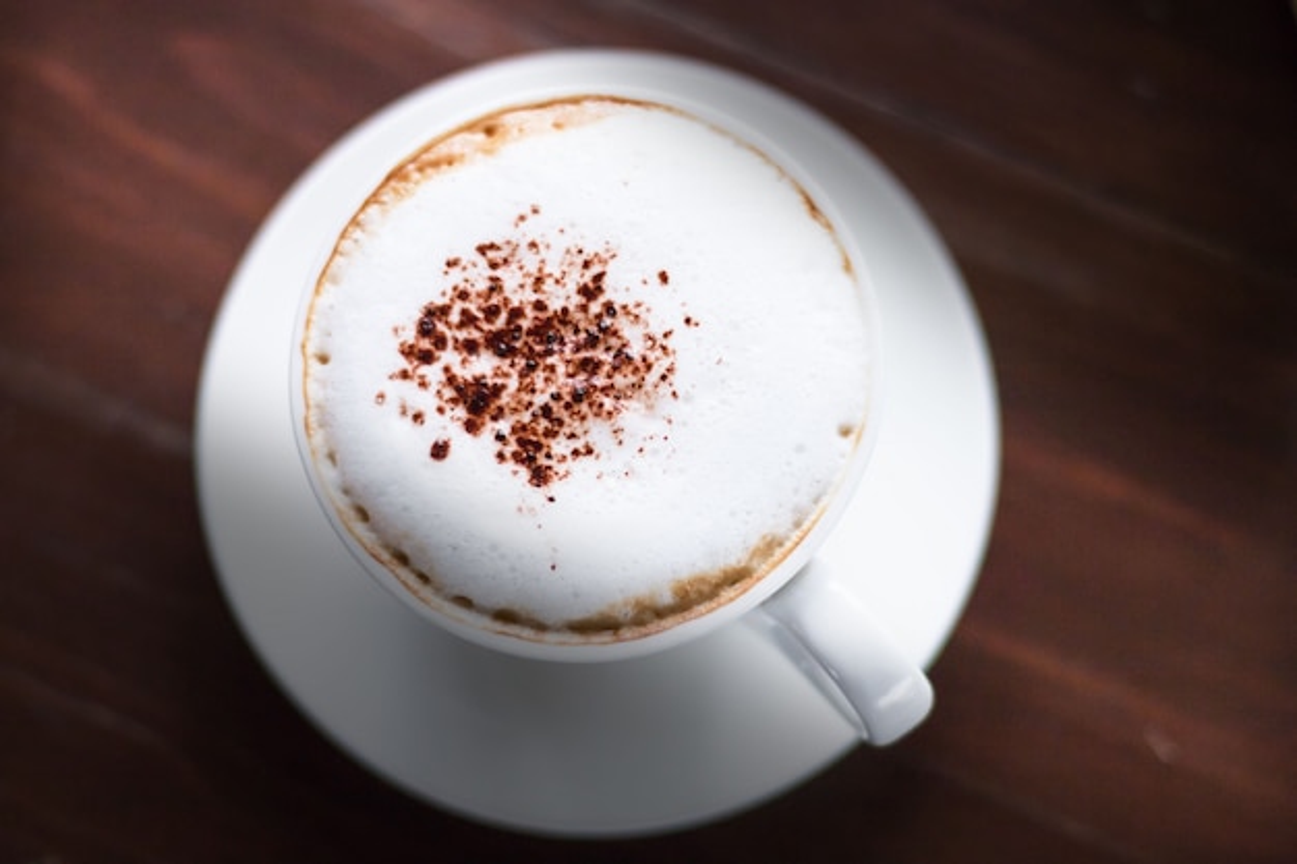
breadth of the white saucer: 147 mm
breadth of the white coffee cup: 90 mm
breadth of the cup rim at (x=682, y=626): 93 mm
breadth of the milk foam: 91 mm
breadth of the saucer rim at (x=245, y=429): 151 mm
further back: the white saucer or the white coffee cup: the white saucer
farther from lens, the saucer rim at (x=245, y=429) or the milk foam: the saucer rim
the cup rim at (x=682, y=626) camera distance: 285 mm
